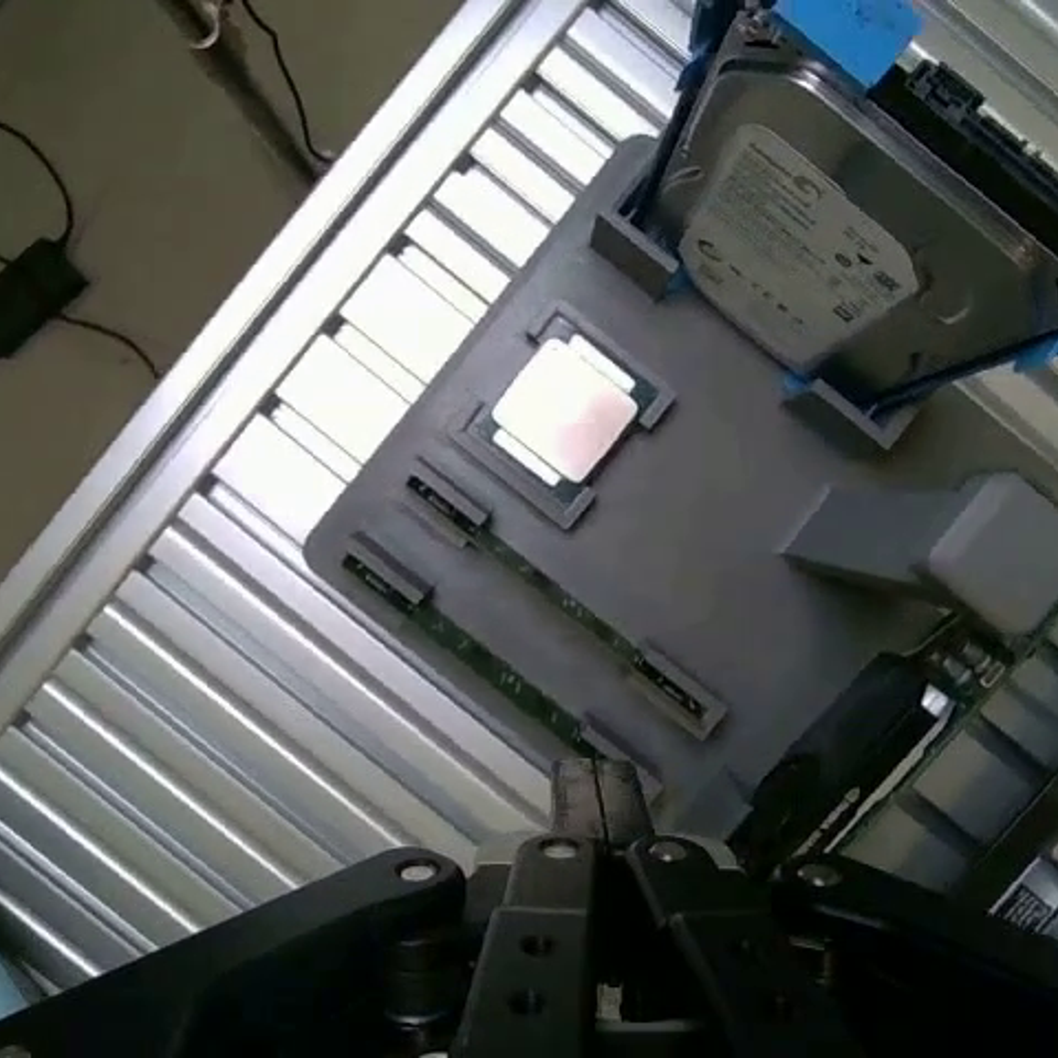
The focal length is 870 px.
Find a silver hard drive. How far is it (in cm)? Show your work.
Location: (823, 223)
Opposite edges: (679, 137), (1010, 344)
Size in the image = sqrt((1010 - 679)**2 + (344 - 137)**2) = 390 px
True size ~ 10.3 cm
Distance from the camera = focal length * true size / size in the image = 870 * 10.3 / 390 = 23.0 cm
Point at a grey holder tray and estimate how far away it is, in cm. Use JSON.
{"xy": [746, 474], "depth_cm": 32.7}
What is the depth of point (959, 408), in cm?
32.7
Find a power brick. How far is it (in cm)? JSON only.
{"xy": [18, 296], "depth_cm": 118.7}
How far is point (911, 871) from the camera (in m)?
0.34
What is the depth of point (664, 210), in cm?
28.0
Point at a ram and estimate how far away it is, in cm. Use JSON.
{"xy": [488, 660], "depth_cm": 32.8}
